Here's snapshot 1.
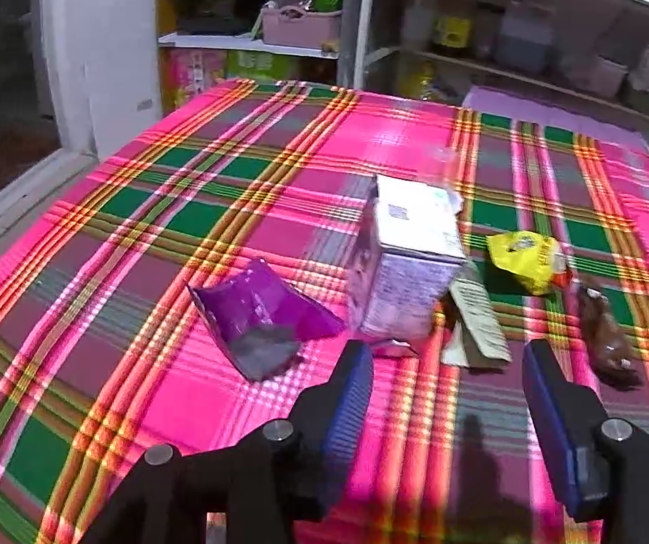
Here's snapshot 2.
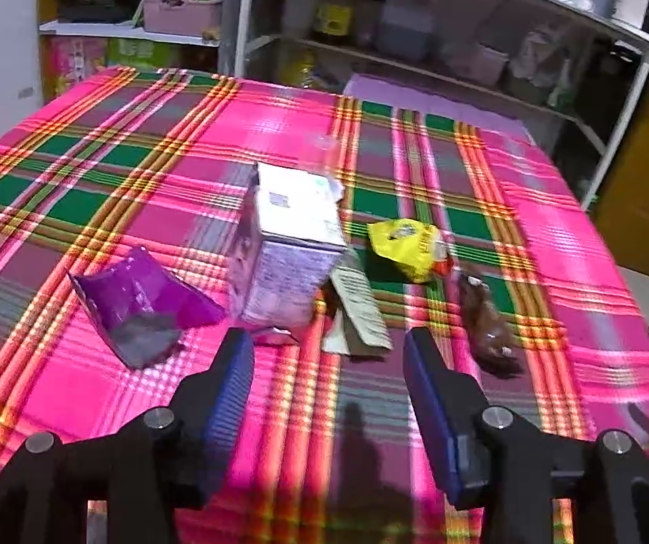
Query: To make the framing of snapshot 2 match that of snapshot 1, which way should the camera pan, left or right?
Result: Left
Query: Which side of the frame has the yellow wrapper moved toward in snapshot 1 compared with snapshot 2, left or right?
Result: Right
